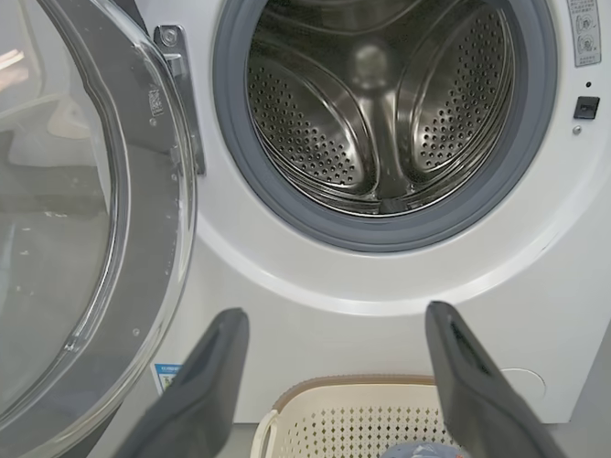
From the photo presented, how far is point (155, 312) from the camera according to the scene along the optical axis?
0.313 meters

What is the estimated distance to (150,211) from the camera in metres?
0.333

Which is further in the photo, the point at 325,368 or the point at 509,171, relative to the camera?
the point at 325,368

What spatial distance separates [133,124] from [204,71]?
136mm

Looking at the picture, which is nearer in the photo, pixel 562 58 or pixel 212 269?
pixel 562 58

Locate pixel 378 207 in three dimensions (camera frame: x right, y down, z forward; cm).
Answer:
(8.3, -2.3, 51.1)

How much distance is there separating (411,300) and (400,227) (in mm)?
95

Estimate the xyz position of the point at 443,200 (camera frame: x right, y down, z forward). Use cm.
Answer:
(15.0, -3.0, 48.5)

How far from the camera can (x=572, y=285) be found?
484 millimetres

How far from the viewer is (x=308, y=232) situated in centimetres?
49.7

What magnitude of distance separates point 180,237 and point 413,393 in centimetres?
36.3

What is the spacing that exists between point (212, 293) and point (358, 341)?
0.178 metres

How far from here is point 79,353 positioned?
12.42 inches

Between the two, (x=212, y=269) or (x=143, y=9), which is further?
(x=212, y=269)

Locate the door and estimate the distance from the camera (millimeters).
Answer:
(149, 157), 320 millimeters

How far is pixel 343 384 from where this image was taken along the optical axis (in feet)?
1.765

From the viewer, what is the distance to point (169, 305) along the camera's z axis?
0.315 m

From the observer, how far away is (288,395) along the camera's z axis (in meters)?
0.515
